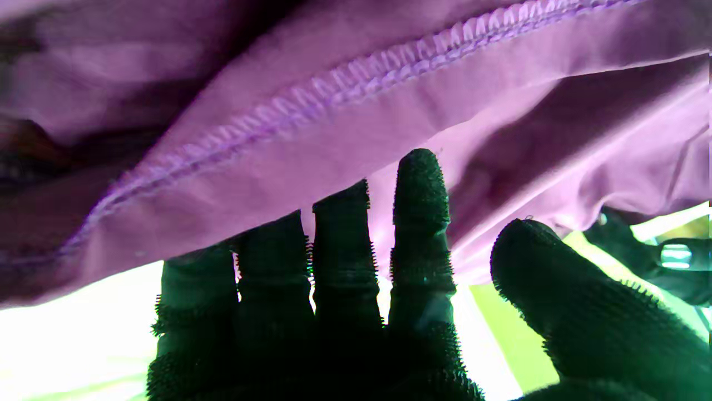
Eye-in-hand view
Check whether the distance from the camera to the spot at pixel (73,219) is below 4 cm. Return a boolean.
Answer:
False
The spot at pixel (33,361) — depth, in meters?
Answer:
0.284 m
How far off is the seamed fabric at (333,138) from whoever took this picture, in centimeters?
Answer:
8.1 cm
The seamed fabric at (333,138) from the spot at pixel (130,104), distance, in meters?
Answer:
0.057 m
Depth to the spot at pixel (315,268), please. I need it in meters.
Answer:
0.097 m
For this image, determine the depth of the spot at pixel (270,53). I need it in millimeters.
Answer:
71 mm
